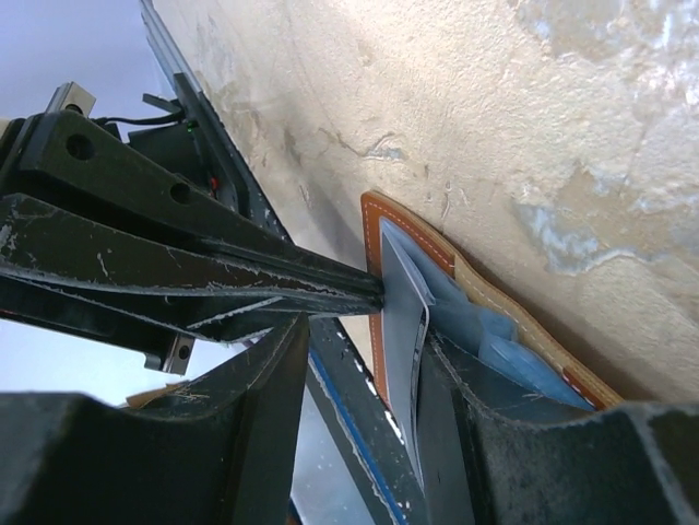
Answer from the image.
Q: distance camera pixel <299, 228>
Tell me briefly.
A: The image puts pixel <299, 228> at a depth of 9.9 inches.
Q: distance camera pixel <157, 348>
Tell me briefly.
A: The image puts pixel <157, 348> at a depth of 7.2 inches.
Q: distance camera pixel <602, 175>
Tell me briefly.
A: The image puts pixel <602, 175> at a depth of 3.1 inches.
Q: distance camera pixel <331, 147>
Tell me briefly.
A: The image puts pixel <331, 147> at a depth of 7.0 inches.
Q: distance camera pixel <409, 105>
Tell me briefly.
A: The image puts pixel <409, 105> at a depth of 4.9 inches.
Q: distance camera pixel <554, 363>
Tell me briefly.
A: The image puts pixel <554, 363> at a depth of 3.9 inches.
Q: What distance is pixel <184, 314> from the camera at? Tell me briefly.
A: Looking through the camera, pixel <184, 314> is about 6.8 inches away.
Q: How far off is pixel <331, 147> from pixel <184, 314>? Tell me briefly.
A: The straight-line distance between pixel <184, 314> and pixel <331, 147> is 3.6 inches.
